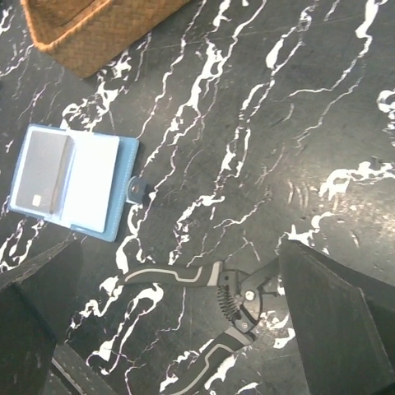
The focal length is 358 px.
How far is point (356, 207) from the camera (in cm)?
26.9
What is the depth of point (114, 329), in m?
0.341
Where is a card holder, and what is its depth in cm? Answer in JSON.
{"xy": [70, 179], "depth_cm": 37.1}
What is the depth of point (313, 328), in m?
0.110
